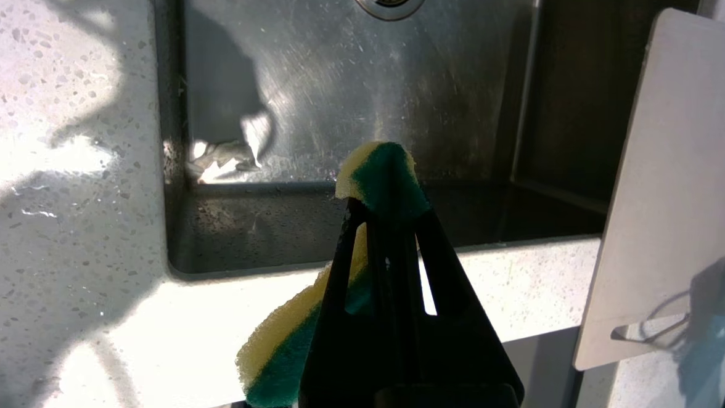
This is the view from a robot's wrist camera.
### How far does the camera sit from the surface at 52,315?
I'd estimate 227 millimetres.

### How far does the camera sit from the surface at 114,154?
I'd estimate 223 millimetres.

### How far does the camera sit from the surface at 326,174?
I'd estimate 491 millimetres.

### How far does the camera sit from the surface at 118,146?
I'd estimate 224 millimetres.

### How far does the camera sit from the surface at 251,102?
I'd estimate 444 millimetres.

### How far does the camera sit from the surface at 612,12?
I'd estimate 460 millimetres.

